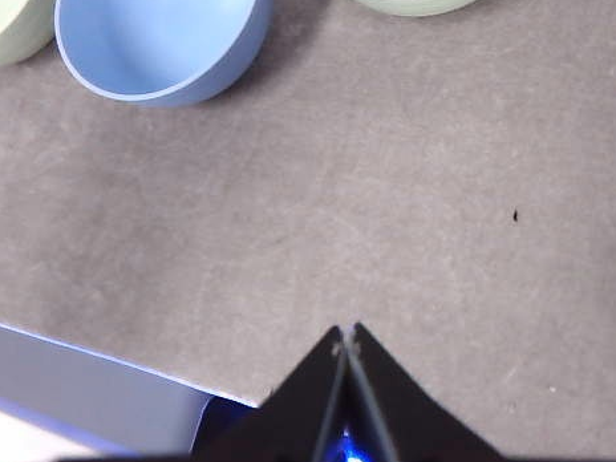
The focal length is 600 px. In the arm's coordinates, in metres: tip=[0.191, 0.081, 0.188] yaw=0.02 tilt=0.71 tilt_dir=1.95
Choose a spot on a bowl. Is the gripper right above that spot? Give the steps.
Bowl: pixel (165, 0)
Spot straight below the gripper: (449, 373)
Gap right in the image ≈ -0.177 m
Gap up in the image ≈ 0.243 m
Image right, in the arm's axes = (cos(yaw), sin(yaw)) = (cos(0.02), sin(0.02)) = (1.000, 0.020)
Image up, in the arm's axes = (-sin(yaw), cos(yaw)) = (-0.020, 1.000)
Move = gap right * image right + gap up * image up = -0.177 * (1.000, 0.020) + 0.243 * (-0.020, 1.000) = (-0.182, 0.239) m
Target = tip + move = (0.191, 0.081) + (-0.182, 0.239) = (0.009, 0.320) m
Length of the move = sqrt((-0.182)^2 + 0.239^2) = 0.300 m
Lined up (within 0.02 m)? 0.300 >= 0.02, so no
